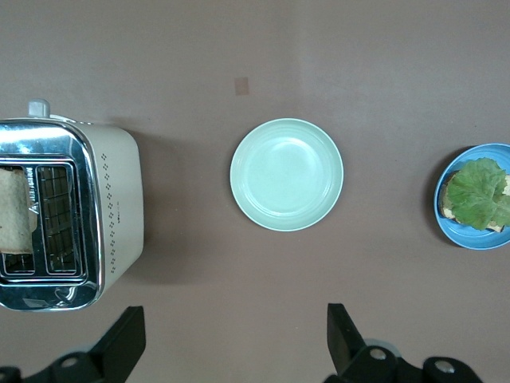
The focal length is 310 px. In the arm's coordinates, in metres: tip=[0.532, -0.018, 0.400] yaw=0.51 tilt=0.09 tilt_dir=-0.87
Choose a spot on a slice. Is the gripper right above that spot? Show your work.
Slice: at (16, 211)
Where the gripper would land: (247, 190)
Gap right in the image ≈ -0.286 m
Gap up in the image ≈ 0.007 m (measured parallel to the ground, though from here the point appears below the landing spot)
Image right, in the arm's axes = (cos(yaw), sin(yaw)) = (cos(0.51), sin(0.51)) = (0.873, 0.488)
Image up, in the arm's axes = (-sin(yaw), cos(yaw)) = (-0.488, 0.873)
Move = gap right · image right + gap up · image up = -0.286 · (0.873, 0.488) + 0.007 · (-0.488, 0.873) = (-0.253, -0.133) m
New position = tip + move = (0.532, -0.018) + (-0.253, -0.133) = (0.279, -0.151) m
Length of the move = √((-0.253)² + (-0.133)²) = 0.286 m
Lined up (within 0.02 m)? 0.286 ≥ 0.02, so no
